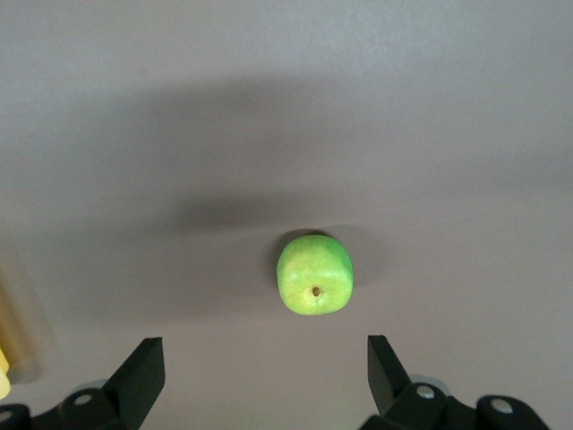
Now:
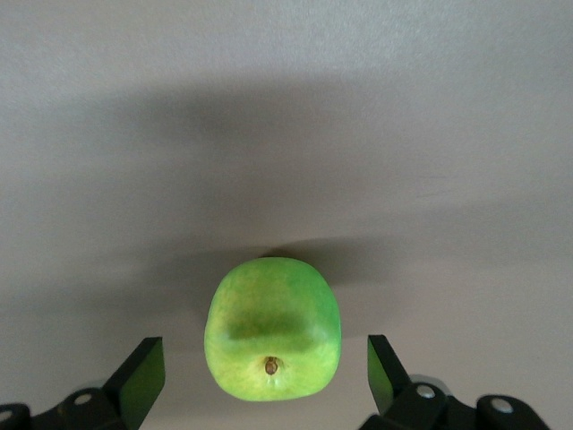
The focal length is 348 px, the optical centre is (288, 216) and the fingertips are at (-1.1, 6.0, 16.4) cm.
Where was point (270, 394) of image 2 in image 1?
[314, 308]
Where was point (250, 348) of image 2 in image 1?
[306, 279]
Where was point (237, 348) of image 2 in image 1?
[300, 279]
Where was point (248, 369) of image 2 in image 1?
[304, 292]
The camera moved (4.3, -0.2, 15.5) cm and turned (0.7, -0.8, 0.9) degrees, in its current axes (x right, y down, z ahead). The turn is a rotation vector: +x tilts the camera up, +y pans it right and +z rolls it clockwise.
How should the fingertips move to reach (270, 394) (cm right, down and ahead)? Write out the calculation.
Match in image 1: (314, 308)
Lens distortion: small
Corrected for the turn = (314, 308) rotated by (-0.7, 0.8, -0.9) degrees = (320, 312)
Shift in y = 312 - 394 = -82 px
Pixels from centre = 312 - 216 = 96 px
Depth = (focal length × move down - pixels from centre × move ahead) / shift = (348 × (-0.2) - 96 × 15.5) / (-82) = (-69.6 - 1488) / (-82) = -1557.6 / (-82) = 19.0 cm
Right of the camera = (x - centre x) × depth / focal length = (270 - 288) × 19.0 / 348 = -1.0 cm
Down from the camera = (y - centre y) × depth / focal length = (394 - 216) × 19.0 / 348 = 9.7 cm
Offset = (right, down, depth) - fingertips = (-1.0, 9.7, 19.0) - (-1.1, 6.0, 16.4) = (0.1, 3.7, 2.6) cm
Between the fingers? no
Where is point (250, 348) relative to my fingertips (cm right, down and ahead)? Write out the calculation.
Match in image 1: (306, 279)
Lens distortion: small
Corrected for the turn = (306, 279) rotated by (-0.7, 0.8, -0.9) degrees = (312, 283)
Shift in y = 283 - 348 = -65 px
Pixels from centre = 283 - 216 = 67 px
Depth = (focal length × move down - pixels from centre × move ahead) / shift = (348 × (-0.2) - 67 × 15.5) / (-65) = (-69.6 - 1038.5) / (-65) = -1108.1 / (-65) = 17.0 cm
Right of the camera = (x - centre x) × depth / focal length = (250 - 288) × 17.0 / 348 = -1.9 cm
Down from the camera = (y - centre y) × depth / focal length = (348 - 216) × 17.0 / 348 = 6.4 cm
Offset = (right, down, depth) - fingertips = (-1.9, 6.4, 17.0) - (-1.1, 6.0, 16.4) = (-0.8, 0.4, 0.6) cm
Between the fingers? maybe
